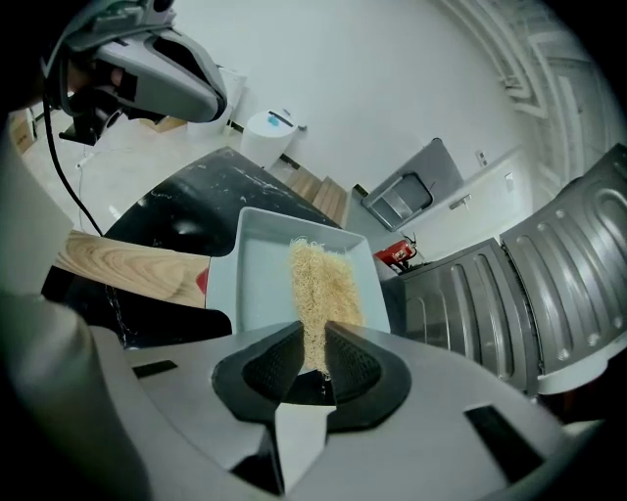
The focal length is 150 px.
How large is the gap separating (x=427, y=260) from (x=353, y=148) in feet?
7.578

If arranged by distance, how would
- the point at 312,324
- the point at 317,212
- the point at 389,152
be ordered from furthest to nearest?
the point at 389,152 > the point at 317,212 > the point at 312,324

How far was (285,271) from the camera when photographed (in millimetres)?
176

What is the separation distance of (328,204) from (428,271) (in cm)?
120.5

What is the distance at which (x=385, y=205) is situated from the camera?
1653 millimetres

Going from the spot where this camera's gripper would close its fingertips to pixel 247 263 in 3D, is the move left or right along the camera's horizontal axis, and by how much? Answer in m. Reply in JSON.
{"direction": "left", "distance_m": 0.068}

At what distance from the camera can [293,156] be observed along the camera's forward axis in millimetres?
1679

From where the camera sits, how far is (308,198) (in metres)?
1.549

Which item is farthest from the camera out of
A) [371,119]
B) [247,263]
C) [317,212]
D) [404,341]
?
[371,119]

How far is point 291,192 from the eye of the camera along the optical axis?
0.249 m

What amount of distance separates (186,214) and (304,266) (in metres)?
0.147

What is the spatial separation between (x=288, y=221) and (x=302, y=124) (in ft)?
5.930

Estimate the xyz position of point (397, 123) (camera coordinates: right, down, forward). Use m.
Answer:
(0.828, -1.270, 1.116)

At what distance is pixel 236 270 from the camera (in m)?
0.114

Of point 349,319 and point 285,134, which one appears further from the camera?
point 285,134

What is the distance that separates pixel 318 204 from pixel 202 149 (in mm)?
1390

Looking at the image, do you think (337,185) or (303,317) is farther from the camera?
(337,185)

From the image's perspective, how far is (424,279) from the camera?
530 millimetres

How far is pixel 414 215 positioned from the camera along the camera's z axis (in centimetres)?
162.1

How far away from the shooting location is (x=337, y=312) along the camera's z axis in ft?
0.373

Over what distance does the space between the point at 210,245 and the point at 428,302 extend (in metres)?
0.667

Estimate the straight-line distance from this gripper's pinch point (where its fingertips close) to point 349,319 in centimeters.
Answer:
3.6

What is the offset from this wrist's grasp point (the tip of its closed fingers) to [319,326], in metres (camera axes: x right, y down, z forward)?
(0.010, 0.006, -0.001)

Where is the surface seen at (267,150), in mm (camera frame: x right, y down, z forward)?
(-450, -937, 1215)

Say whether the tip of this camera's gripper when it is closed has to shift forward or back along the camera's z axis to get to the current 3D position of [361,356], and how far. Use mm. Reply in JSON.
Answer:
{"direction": "back", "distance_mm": 42}

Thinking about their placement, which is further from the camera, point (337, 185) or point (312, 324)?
point (337, 185)

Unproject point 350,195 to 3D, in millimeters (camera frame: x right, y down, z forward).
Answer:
(436, -675, 1769)
